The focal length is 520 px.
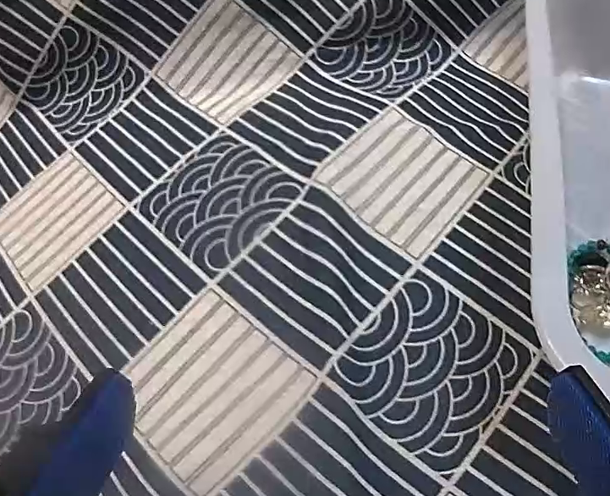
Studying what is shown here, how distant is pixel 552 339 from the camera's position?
156 mm

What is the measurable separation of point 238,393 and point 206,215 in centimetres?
10.0

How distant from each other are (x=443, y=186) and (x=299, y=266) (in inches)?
3.54

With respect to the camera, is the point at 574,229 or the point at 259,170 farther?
the point at 259,170

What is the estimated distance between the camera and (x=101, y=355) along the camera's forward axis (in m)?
0.236

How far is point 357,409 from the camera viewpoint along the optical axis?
0.701ft

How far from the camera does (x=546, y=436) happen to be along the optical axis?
0.648 ft

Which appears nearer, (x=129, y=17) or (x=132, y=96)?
(x=129, y=17)

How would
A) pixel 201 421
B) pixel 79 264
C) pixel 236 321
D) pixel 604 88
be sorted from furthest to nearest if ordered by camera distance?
pixel 604 88 > pixel 79 264 > pixel 236 321 > pixel 201 421

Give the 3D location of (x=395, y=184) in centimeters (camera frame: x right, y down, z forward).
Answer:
(4.8, -3.4, 27.6)

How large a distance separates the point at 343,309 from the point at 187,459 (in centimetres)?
9.8

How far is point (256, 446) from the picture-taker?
0.208 metres

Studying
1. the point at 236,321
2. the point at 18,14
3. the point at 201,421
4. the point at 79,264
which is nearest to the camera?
the point at 201,421

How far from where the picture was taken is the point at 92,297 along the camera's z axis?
0.254m

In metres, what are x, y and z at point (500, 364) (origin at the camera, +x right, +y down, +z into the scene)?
(0.087, 0.053, 0.218)

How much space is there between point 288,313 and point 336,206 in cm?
6.4

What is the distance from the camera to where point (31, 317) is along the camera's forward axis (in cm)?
24.9

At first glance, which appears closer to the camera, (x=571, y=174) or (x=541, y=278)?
(x=541, y=278)

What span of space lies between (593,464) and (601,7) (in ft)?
1.022

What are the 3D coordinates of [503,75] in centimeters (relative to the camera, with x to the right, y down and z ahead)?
(13.2, -11.5, 31.8)

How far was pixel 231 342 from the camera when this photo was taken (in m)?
0.235

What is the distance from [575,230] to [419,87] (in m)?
0.133

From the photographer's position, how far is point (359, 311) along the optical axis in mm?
239
